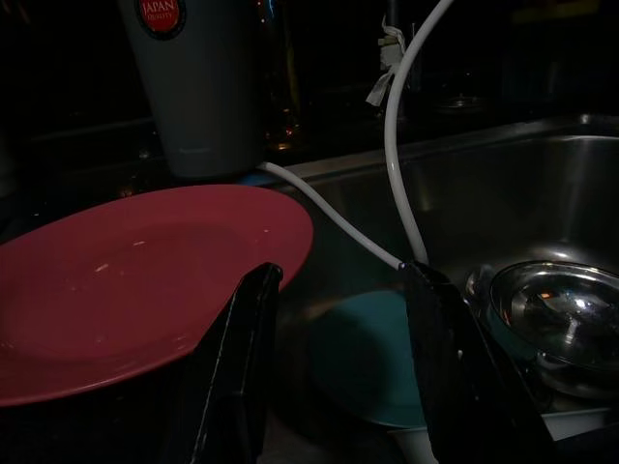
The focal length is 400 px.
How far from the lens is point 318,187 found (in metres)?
0.475

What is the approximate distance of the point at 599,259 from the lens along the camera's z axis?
1.752 feet

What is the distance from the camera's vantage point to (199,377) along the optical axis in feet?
0.224

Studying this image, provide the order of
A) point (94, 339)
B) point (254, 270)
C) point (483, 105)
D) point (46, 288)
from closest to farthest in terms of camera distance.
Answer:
point (254, 270)
point (94, 339)
point (46, 288)
point (483, 105)

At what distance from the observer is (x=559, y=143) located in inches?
20.71

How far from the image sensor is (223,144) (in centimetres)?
40.9

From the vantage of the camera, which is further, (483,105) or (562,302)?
(483,105)

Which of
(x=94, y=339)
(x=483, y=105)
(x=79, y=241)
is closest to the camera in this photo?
(x=94, y=339)

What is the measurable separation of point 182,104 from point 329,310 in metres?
0.299

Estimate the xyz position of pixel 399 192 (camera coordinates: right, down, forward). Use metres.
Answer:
(0.075, -0.034, 0.350)

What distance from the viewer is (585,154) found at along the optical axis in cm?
51.9

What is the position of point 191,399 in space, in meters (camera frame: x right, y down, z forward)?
(-0.020, 0.027, 0.064)

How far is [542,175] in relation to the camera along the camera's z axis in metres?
0.532

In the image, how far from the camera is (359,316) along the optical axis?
509 millimetres

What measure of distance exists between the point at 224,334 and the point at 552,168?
0.573 metres

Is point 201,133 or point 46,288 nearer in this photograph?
point 46,288

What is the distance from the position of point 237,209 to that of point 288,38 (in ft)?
0.830

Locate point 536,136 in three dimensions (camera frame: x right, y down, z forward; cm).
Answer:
(29.3, -12.5, 52.6)

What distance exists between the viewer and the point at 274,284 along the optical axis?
9.6 cm

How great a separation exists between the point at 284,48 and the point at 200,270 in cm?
30.5

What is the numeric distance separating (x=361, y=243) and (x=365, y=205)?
0.056m

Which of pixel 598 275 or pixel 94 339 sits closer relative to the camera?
pixel 94 339

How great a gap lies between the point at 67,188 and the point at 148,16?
219mm
